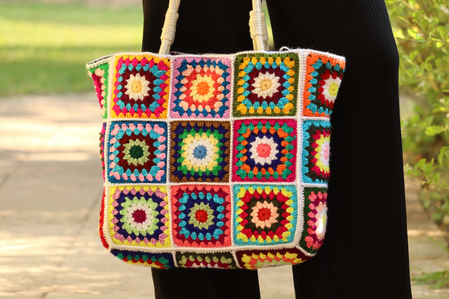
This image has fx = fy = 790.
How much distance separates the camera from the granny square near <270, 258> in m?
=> 1.26 meters
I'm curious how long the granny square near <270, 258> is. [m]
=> 0.12 meters
